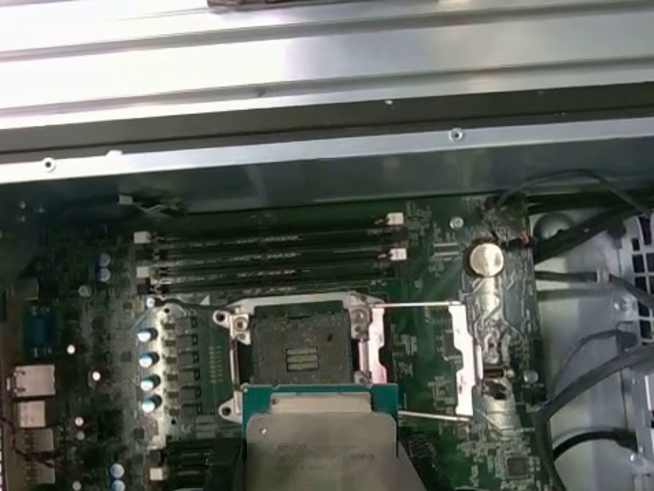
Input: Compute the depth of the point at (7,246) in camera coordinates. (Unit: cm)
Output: 25.1 cm
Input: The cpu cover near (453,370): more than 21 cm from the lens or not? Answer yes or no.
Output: yes
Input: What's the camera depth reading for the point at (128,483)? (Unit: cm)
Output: 30.9 cm
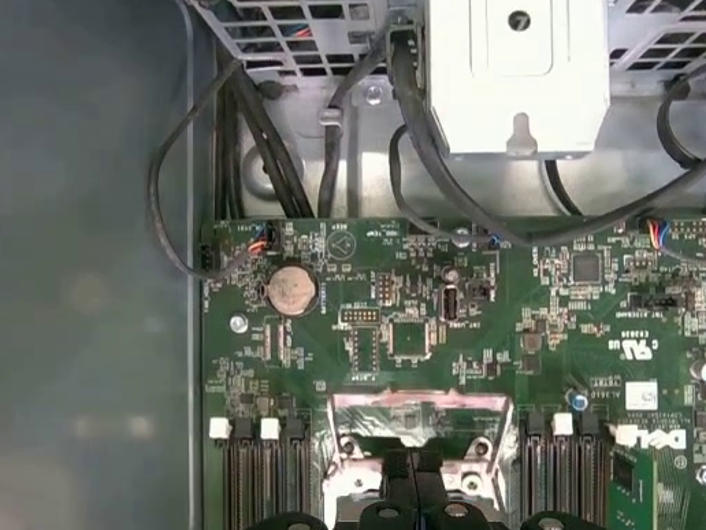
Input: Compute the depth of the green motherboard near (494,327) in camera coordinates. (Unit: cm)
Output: 22.4 cm
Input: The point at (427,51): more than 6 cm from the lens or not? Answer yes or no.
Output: yes
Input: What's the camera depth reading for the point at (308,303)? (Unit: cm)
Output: 22.5 cm
